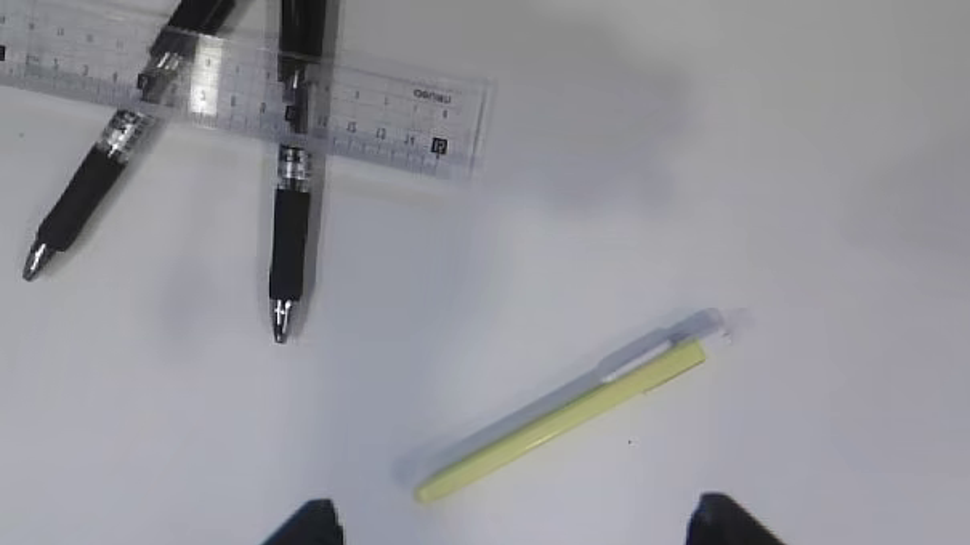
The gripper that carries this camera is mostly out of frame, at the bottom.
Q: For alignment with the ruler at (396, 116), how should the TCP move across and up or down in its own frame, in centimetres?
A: Left: 3.4 centimetres, up: 3.7 centimetres
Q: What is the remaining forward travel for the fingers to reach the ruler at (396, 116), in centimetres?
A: 17.6 centimetres
